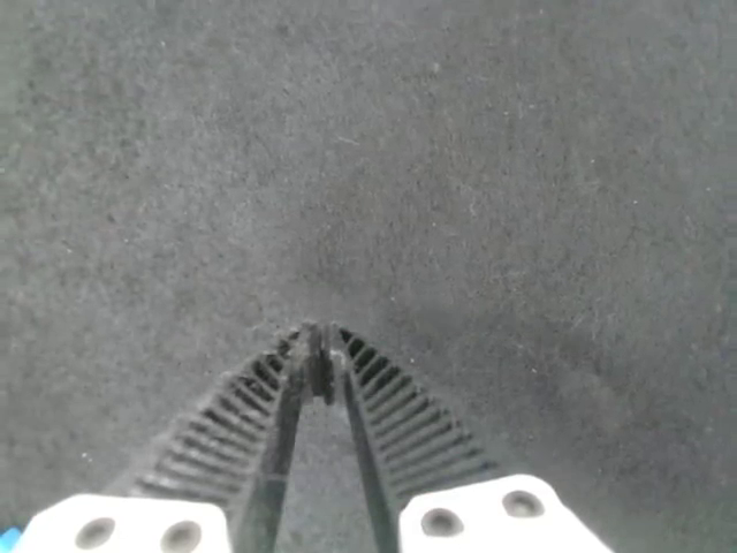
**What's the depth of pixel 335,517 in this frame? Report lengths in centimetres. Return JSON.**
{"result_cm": 14.7}

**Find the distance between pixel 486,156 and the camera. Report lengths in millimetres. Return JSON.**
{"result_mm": 140}

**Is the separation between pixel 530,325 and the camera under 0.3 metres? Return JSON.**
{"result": true}

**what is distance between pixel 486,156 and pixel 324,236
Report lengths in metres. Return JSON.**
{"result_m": 0.049}

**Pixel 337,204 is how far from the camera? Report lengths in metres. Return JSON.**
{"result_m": 0.141}

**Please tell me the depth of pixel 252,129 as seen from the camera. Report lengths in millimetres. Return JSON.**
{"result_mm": 140}

